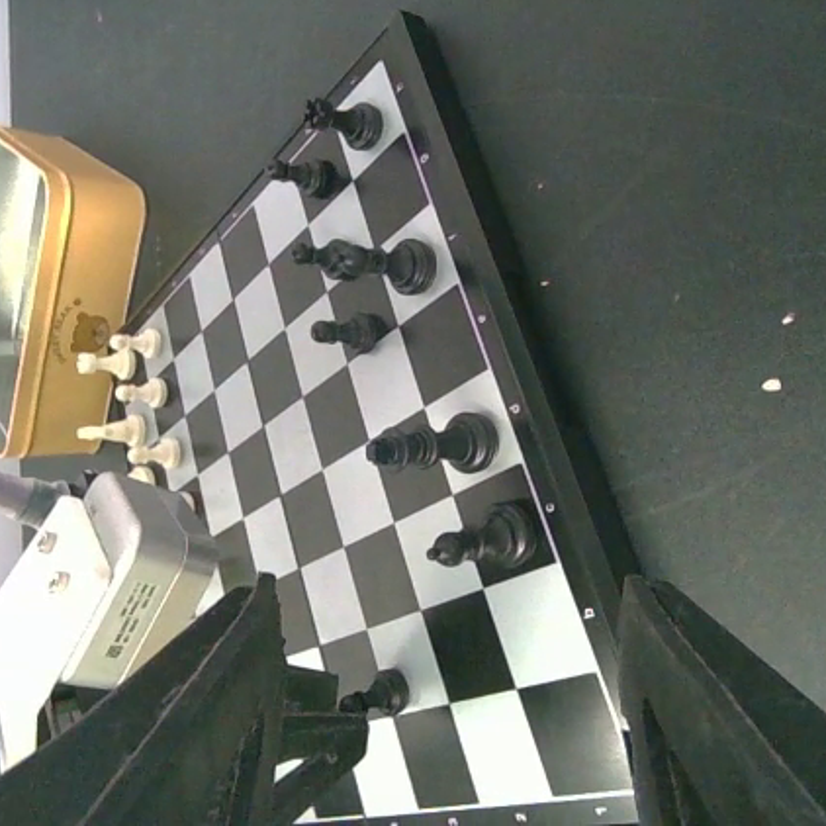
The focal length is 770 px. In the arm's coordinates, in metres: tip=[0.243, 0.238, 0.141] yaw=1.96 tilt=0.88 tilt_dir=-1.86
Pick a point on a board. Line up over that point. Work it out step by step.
Board: pixel (507, 736)
Where the gripper would land: (450, 625)
Offset right in the image ≈ -0.088 m, after correcting for the viewing angle (in raw pixels, the point is right of the landing spot)
Offset up in the image ≈ -0.077 m
Image right, in the arm's axes = (cos(yaw), sin(yaw)) = (cos(1.96), sin(1.96)) = (-0.379, 0.925)
Image up, in the arm's axes = (-sin(yaw), cos(yaw)) = (-0.925, -0.379)
Move = offset right * image right + offset up * image up = -0.088 * (-0.379, 0.925) + (-0.077) * (-0.925, -0.379) = (0.105, -0.052) m
Target = tip + move = (0.243, 0.238) + (0.105, -0.052) = (0.348, 0.186) m
Distance to move = sqrt(0.105^2 + (-0.052)^2) = 0.117 m
Lined up already (within 0.02 m)? 0.117 >= 0.02, so no
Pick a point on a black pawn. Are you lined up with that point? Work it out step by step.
Black pawn: pixel (464, 445)
Where the gripper would land: (450, 625)
Offset right in the image ≈ -0.095 m
Offset up in the image ≈ 0.014 m
Image right, in the arm's axes = (cos(yaw), sin(yaw)) = (cos(1.96), sin(1.96)) = (-0.379, 0.925)
Image up, in the arm's axes = (-sin(yaw), cos(yaw)) = (-0.925, -0.379)
Move = offset right * image right + offset up * image up = -0.095 * (-0.379, 0.925) + 0.014 * (-0.925, -0.379) = (0.023, -0.093) m
Target = tip + move = (0.243, 0.238) + (0.023, -0.093) = (0.266, 0.145) m
Distance to move = sqrt(0.023^2 + (-0.093)^2) = 0.096 m
Lined up (within 0.02 m)? 0.096 >= 0.02, so no
